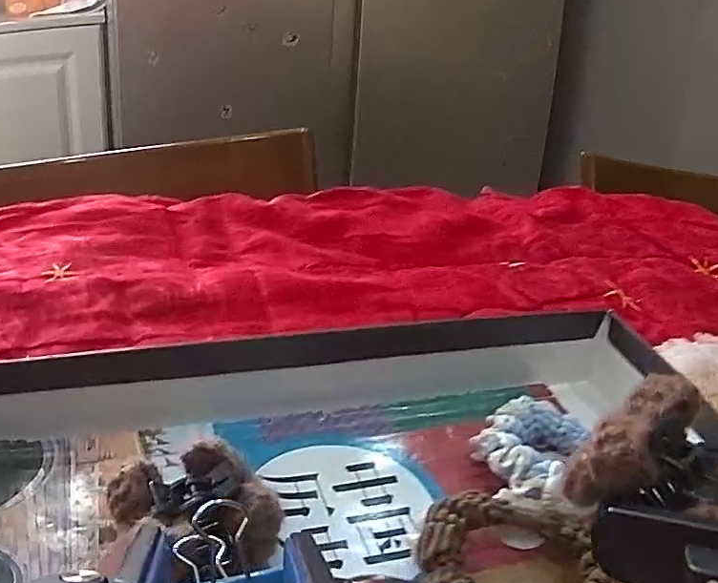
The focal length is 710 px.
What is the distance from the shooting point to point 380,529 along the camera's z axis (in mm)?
243

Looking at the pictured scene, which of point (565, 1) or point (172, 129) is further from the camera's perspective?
point (565, 1)

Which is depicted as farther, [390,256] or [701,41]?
[701,41]

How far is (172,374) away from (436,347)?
0.115 metres

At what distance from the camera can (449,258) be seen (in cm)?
46.7

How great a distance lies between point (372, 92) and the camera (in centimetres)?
136.5

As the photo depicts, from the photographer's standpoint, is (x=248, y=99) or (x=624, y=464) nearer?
(x=624, y=464)

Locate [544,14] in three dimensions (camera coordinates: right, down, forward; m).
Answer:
(0.416, -0.595, 1.418)

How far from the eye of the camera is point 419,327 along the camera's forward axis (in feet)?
1.009

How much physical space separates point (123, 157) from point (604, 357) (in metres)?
0.451

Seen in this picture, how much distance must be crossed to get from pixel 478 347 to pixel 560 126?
4.611ft

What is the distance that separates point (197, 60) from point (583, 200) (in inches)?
34.30

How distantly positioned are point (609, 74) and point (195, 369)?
139.1 cm

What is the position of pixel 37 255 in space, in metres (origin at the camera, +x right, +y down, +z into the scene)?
(-0.190, -0.025, 0.395)

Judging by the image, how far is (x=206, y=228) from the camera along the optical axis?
449 mm

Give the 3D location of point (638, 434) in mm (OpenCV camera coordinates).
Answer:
(69, 32, 162)

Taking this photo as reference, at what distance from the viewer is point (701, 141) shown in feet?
3.998

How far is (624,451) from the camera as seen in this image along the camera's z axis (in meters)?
0.160

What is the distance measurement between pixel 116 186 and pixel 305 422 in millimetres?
398

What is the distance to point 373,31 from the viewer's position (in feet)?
4.296

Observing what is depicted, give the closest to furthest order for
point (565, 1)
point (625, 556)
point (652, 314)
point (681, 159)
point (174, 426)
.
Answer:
point (625, 556), point (174, 426), point (652, 314), point (681, 159), point (565, 1)

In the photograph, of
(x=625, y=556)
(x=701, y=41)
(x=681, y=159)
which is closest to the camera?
(x=625, y=556)

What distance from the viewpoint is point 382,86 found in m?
1.365
